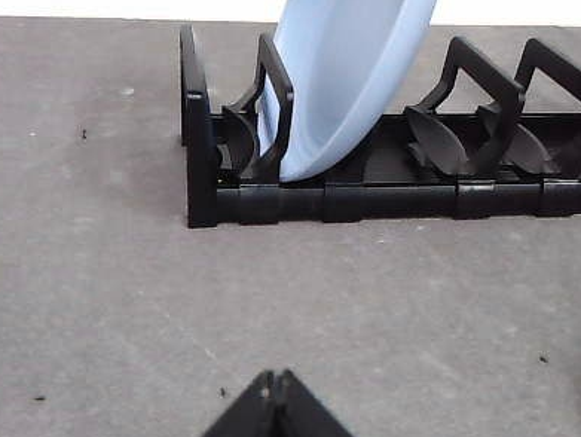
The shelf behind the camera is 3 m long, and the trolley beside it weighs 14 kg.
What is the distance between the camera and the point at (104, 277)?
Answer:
336 mm or so.
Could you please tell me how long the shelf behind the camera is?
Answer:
The shelf behind the camera is 3 m long.
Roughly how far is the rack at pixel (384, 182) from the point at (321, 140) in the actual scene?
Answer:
The distance is about 49 mm.
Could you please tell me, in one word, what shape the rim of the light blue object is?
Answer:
Round
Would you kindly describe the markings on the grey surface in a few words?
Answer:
Mottled, with small dark specks
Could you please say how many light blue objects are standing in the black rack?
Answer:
Just one
